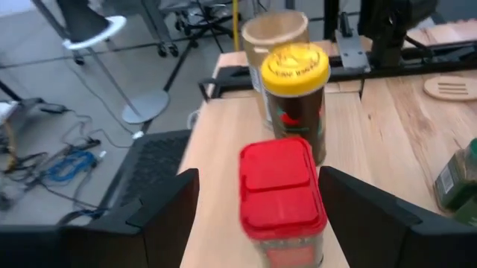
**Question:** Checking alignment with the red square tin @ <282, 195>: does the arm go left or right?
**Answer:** Right.

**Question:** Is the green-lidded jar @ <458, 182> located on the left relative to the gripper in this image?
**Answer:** No.

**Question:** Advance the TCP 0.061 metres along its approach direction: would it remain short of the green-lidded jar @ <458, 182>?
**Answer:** Yes.

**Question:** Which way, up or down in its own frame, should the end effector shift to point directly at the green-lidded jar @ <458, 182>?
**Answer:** Down.

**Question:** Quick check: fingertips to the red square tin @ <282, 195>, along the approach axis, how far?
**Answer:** ~22 millimetres.

